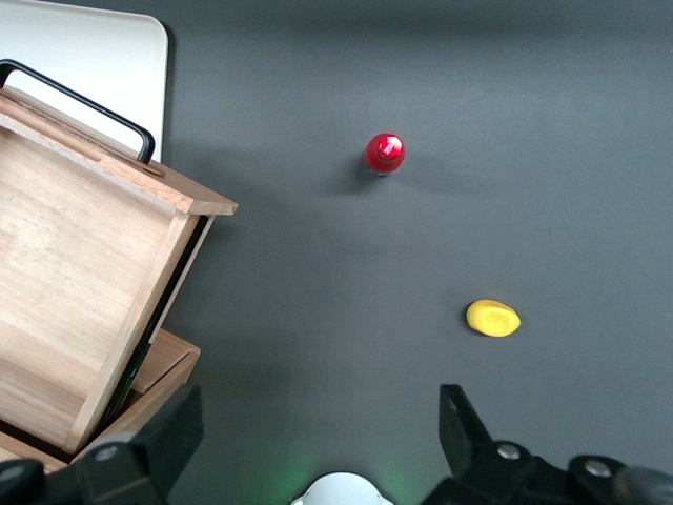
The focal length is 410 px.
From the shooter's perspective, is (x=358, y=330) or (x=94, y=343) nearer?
(x=94, y=343)

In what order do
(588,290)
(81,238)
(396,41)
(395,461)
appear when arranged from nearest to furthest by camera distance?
(81,238) → (396,41) → (588,290) → (395,461)

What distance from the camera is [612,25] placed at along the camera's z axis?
61.5cm

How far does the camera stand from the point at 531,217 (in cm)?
66.0

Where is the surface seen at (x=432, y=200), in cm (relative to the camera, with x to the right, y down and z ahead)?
(14.8, -8.5, 65.9)

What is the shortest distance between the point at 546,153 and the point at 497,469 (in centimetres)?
66.2

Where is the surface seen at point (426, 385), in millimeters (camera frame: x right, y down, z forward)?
(148, 232, 707)

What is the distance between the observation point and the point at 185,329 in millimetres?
697

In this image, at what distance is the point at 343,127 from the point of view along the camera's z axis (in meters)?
0.64

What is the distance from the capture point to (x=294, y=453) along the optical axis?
73.1 cm

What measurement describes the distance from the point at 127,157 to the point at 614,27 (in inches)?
28.01

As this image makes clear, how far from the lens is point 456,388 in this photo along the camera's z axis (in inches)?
5.08

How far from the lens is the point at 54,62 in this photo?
2.081 ft

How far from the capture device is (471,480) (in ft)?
0.28

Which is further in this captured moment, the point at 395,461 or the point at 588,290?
the point at 395,461

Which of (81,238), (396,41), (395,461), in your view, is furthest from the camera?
(395,461)

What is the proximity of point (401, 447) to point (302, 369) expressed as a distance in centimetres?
23.0

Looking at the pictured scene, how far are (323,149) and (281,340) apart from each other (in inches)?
12.91

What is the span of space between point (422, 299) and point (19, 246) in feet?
1.84

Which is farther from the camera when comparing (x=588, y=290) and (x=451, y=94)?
(x=588, y=290)

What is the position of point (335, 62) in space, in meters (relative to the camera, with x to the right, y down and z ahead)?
(-0.009, -0.297, 0.629)

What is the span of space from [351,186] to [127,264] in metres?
0.35

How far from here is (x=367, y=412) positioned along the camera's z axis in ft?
2.35
